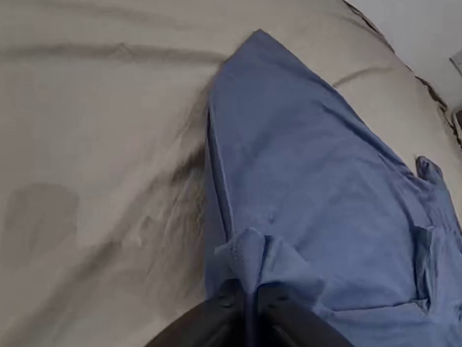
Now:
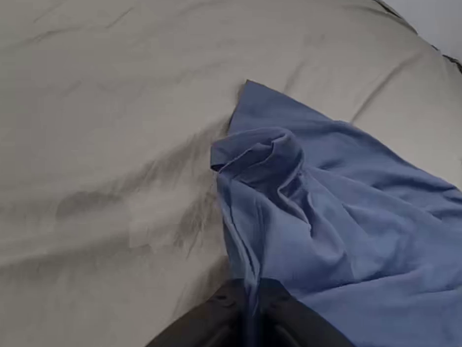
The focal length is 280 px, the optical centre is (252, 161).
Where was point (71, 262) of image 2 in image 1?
[82, 126]
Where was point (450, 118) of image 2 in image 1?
[409, 122]
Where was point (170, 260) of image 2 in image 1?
[161, 143]
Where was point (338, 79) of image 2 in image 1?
[312, 62]
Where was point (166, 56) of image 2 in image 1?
[177, 11]
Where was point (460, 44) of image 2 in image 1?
[434, 69]
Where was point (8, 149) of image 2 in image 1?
[44, 42]
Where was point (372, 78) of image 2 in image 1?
[342, 71]
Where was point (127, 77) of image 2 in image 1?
[145, 17]
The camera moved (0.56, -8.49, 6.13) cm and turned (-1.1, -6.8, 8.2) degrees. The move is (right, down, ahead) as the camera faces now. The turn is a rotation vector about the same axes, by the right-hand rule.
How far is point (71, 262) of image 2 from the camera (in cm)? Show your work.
Match in image 1: (82, 126)
Lens distortion: too large to triangulate
Depth by eye ≈ 16.2 cm
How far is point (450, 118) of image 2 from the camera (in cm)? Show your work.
Match in image 1: (409, 122)
Lens distortion: too large to triangulate
Depth by eye ≈ 59.9 cm
